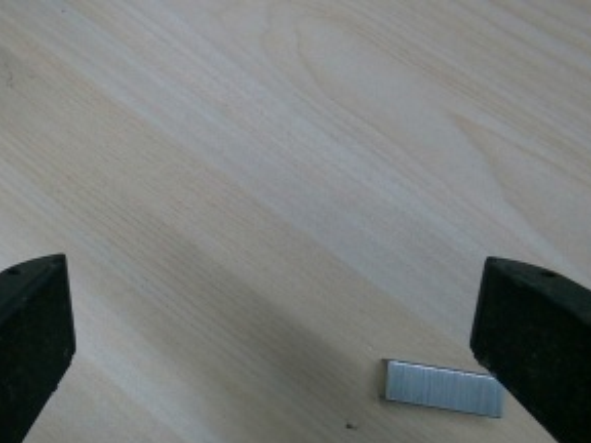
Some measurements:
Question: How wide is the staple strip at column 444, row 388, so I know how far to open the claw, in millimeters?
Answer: The staple strip at column 444, row 388: about 12 mm.

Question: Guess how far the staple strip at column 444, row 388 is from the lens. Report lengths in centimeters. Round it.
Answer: 14 cm.

